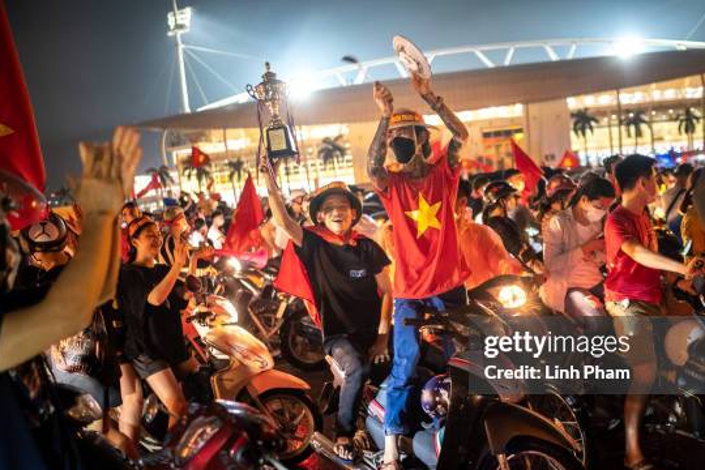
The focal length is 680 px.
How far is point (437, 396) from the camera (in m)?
3.729
